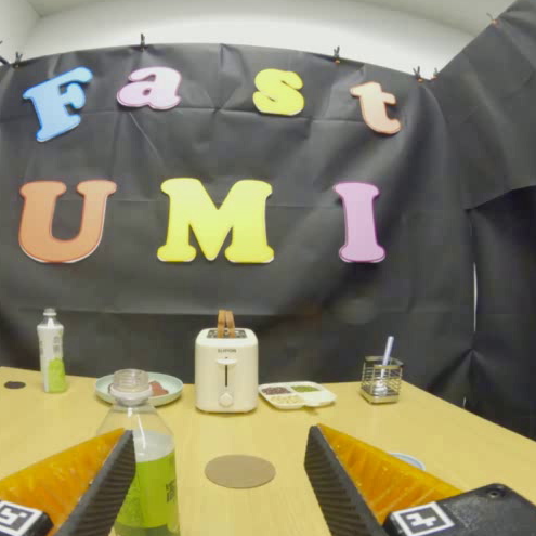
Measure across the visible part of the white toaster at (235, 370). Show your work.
Physical size ≈ 11.6 cm
Opposite edges: (195, 370), (257, 370)
Size in the image = 257 − 195 = 62 px
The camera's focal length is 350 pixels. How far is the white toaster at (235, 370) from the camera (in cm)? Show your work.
Distance from the camera = focal length × physical size / size in the image = 350 × 11.6 / 62 = 65.5 cm
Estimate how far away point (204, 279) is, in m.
0.952
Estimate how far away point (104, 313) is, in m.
0.918
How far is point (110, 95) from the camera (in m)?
0.951
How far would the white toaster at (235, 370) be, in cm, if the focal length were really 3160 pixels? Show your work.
Distance from the camera = focal length × physical size / size in the image = 3160 × 11.6 / 62 = 591.2 cm
